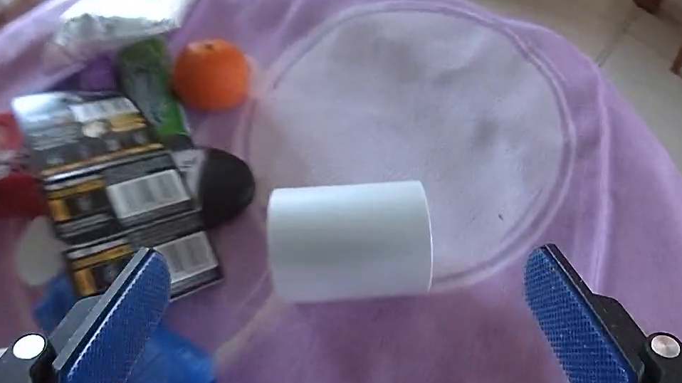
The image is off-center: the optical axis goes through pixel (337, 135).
- Please state where the black card package is relative to the camera as three numbers (x, y, z) in mm, using axes x right, y down, z forward.
= (-90, 20, 157)
- With axes x right, y down, z forward, give the vector in mm that goes from the camera to the white paper cup.
= (3, 32, 132)
